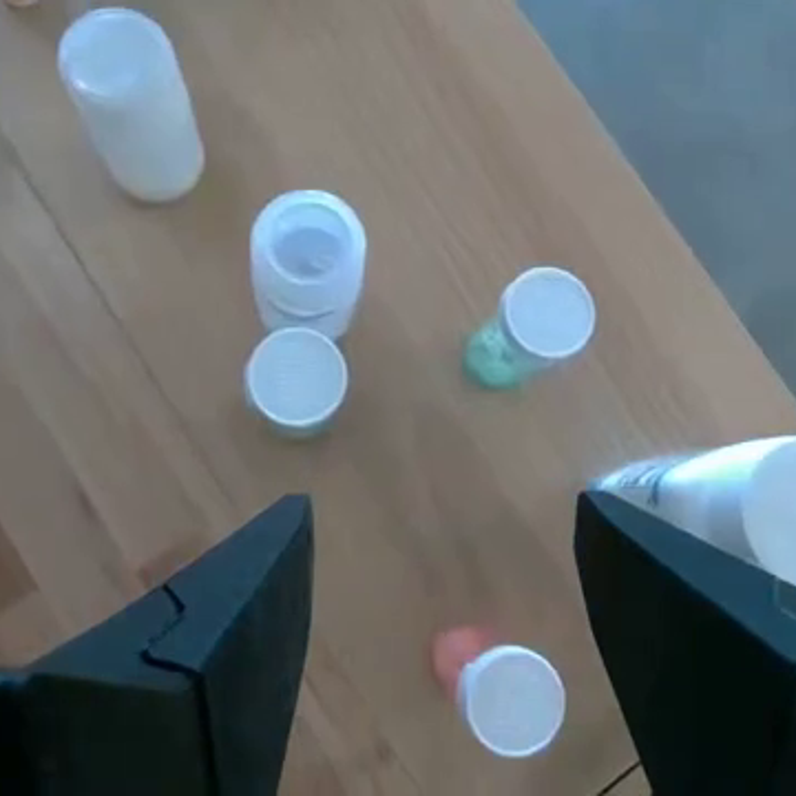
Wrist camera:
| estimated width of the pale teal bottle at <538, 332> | 2.2 cm |
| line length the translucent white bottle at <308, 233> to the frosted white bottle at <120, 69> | 6.9 cm |
